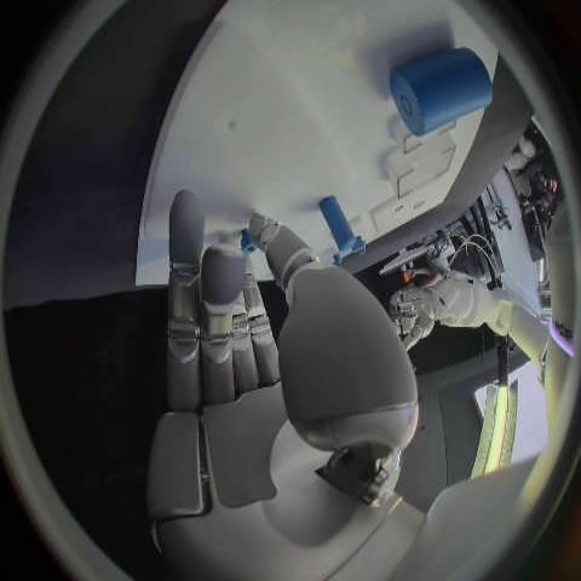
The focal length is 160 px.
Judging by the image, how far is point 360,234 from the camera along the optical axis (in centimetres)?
25.1

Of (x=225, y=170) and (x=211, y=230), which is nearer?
(x=225, y=170)

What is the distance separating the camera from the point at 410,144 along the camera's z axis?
8.4cm

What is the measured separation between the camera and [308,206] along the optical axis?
14.0cm

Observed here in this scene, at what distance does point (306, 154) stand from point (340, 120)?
0.027 meters

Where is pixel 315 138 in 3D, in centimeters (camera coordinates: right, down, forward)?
(1.6, -7.0, 7.8)

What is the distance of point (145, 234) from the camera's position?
0.283 feet

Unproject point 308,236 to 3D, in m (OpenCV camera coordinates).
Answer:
(0.026, -0.054, 0.198)

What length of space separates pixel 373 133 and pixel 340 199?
0.066 metres

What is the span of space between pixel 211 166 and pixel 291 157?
46mm

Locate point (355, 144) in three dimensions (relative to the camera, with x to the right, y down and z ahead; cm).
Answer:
(4.7, -8.1, 9.0)

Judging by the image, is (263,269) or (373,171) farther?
(263,269)

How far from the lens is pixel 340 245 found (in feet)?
0.397

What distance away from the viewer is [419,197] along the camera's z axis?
0.185 meters

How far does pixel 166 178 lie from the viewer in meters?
0.063

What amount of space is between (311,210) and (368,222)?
0.125 metres

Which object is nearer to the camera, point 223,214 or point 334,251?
point 223,214

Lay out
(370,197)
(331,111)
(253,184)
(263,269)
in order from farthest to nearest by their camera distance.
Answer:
(263,269) → (370,197) → (253,184) → (331,111)

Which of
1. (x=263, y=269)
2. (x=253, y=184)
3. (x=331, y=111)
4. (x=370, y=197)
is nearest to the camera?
(x=331, y=111)

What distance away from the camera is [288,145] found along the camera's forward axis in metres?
0.078

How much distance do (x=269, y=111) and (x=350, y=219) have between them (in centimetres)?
16.8

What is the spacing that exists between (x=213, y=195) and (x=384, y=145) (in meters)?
0.129

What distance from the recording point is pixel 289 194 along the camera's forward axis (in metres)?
0.116
